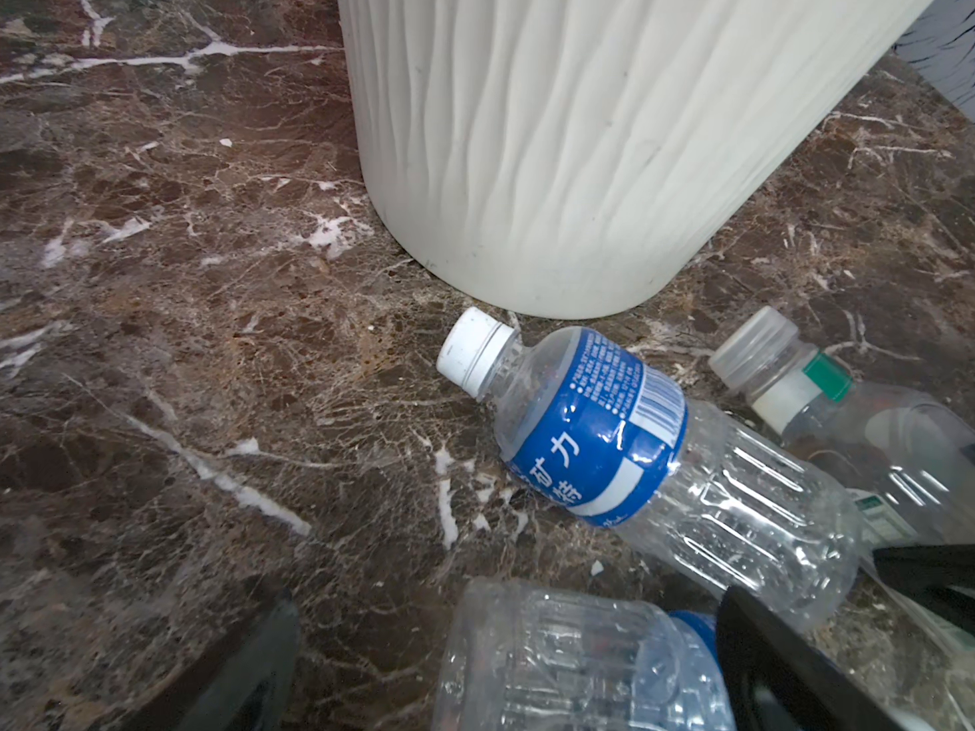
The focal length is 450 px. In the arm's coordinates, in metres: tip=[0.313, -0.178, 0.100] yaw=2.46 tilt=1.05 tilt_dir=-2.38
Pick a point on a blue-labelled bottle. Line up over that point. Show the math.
Blue-labelled bottle: pixel (647, 461)
Going straight down, the gripper lands at: (474, 624)
Error right in the picture ≈ 0.057 m
Error up in the picture ≈ 0.045 m
Picture right, in the arm's axes = (cos(yaw), sin(yaw)) = (cos(2.46), sin(2.46)) = (-0.777, 0.630)
Picture up, in the arm's axes = (-sin(yaw), cos(yaw)) = (-0.630, -0.777)
Move = error right · picture right + error up · picture up = 0.057 · (-0.777, 0.630) + 0.045 · (-0.630, -0.777) = (-0.073, 0.001) m
Goal = tip + move = (0.313, -0.178) + (-0.073, 0.001) = (0.240, -0.177) m
Length of the move = √((-0.073)² + 0.001²) = 0.073 m
Lined up before moving (within 0.02 m)? 0.073 ≥ 0.02, so no
